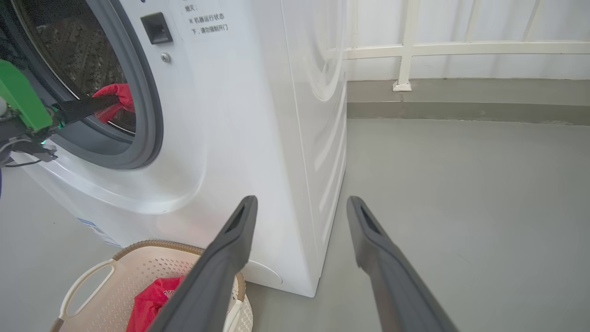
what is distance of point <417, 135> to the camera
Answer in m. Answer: 0.779m
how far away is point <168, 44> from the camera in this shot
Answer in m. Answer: 0.180m
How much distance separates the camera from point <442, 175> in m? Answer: 0.618m
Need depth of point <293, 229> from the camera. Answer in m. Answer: 0.261m
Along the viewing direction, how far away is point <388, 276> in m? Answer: 0.063m
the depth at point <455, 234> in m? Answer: 0.477m
